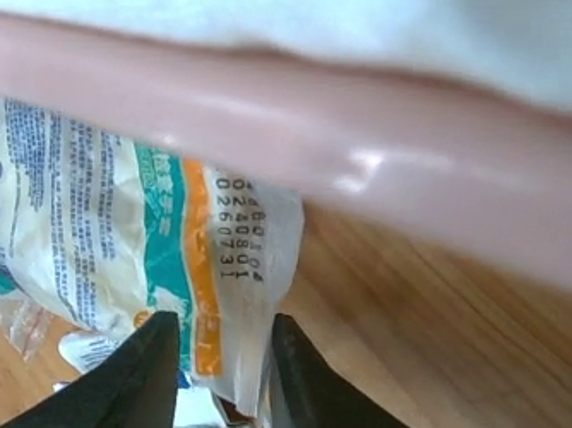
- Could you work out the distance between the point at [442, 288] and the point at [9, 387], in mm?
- ~235 millimeters
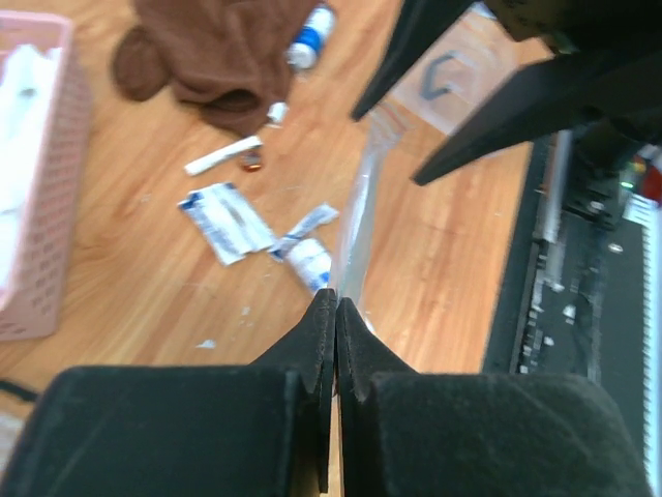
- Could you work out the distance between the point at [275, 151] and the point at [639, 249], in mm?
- ~425 millimeters
